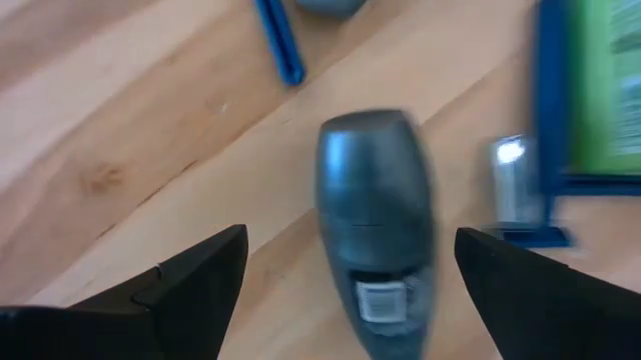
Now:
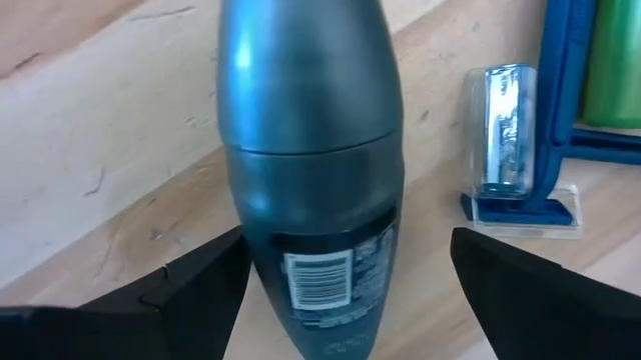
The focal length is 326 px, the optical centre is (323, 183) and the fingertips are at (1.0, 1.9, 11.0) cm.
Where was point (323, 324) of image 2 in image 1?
[386, 333]
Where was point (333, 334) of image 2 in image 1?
[393, 341]
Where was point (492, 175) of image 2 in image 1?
[508, 215]
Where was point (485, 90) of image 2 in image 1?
[495, 157]
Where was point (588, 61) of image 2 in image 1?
[572, 130]
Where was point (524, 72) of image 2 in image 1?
[521, 143]
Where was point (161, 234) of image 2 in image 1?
[272, 272]
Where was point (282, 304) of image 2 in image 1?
[355, 317]
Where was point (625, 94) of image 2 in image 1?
[597, 154]
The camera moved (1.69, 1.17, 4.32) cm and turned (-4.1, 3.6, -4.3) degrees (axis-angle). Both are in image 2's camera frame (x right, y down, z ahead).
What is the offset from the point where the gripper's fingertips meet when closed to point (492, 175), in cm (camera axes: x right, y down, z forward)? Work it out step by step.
Match in image 1: (508, 215)
Lens distortion: small
With the camera's turn undone = (508, 215) rotated by (4.1, -3.6, 4.3) degrees = (479, 203)
Disparity in y = 203 - 175 = 28 px
Pixels from centre = 203 - 183 = 20 px
Depth = (focal length · move down - pixels from centre · move ahead) / disparity = (326 · 1.17 - 20 · 4.32) / 28 = (381.42 - 86.4) / 28 = 295.02 / 28 = 10.5 cm
Right of the camera = (x - centre x) · depth / focal length = (492 - 323) · 10.5 / 326 = 5.4 cm
Down from the camera = (y - centre y) · depth / focal length = (175 - 183) · 10.5 / 326 = -0.3 cm
Offset = (right, down, depth) - fingertips = (5.4, -0.3, 10.5) - (1.0, 1.9, 11.0) = (4.4, -2.2, -0.5) cm
Would closing now pinch that exact spot? no
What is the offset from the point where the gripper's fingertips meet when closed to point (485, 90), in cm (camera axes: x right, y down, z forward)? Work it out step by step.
Match in image 1: (495, 157)
Lens distortion: small
With the camera's turn undone = (495, 157) rotated by (4.1, -3.6, 4.3) degrees = (473, 146)
Disparity in y = 146 - 90 = 56 px
Pixels from centre = 146 - 183 = -37 px
Depth = (focal length · move down - pixels from centre · move ahead) / disparity = (326 · 1.17 - (-37) · 4.32) / 56 = (381.42 - (-159.84)) / 56 = 541.26 / 56 = 9.7 cm
Right of the camera = (x - centre x) · depth / focal length = (485 - 323) · 9.7 / 326 = 4.8 cm
Down from the camera = (y - centre y) · depth / focal length = (90 - 183) · 9.7 / 326 = -2.8 cm
Offset = (right, down, depth) - fingertips = (4.8, -2.8, 9.7) - (1.0, 1.9, 11.0) = (3.8, -4.7, -1.3) cm
Would closing now pinch that exact spot? no
